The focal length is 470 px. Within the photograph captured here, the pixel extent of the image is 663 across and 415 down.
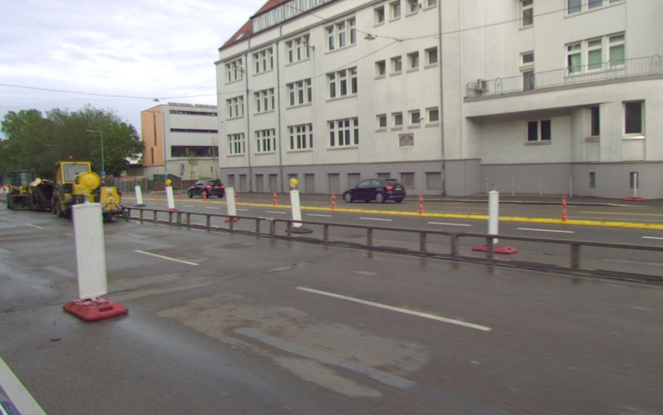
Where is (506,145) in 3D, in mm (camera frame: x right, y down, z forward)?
(10681, -3626, 27499)

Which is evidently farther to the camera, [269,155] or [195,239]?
[269,155]

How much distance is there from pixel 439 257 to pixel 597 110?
19829 mm

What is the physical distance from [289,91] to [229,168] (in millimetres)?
12787

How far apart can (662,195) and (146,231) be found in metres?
22.8

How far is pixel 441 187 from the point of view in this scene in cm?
2934

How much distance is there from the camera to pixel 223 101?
2005 inches

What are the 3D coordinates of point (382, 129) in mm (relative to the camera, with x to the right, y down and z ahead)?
(3877, -5760, 35048)

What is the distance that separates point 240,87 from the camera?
48.0 m

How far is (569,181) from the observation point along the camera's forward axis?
81.8 ft

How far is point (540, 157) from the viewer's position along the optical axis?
2602 centimetres

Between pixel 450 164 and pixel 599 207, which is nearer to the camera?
pixel 599 207

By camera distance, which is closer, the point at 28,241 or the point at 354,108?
the point at 28,241

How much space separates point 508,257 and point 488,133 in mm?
20762

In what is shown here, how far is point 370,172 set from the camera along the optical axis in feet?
112

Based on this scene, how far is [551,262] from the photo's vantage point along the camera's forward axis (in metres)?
8.71

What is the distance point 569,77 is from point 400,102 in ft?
36.2

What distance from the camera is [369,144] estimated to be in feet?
111

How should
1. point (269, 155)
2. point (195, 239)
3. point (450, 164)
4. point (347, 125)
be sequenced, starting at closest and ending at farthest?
point (195, 239)
point (450, 164)
point (347, 125)
point (269, 155)

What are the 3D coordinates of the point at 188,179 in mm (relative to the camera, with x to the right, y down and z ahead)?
(-22777, -4348, 76631)

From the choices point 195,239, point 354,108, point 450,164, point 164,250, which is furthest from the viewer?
point 354,108

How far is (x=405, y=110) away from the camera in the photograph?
31.2m

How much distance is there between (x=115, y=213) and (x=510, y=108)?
20.6 meters
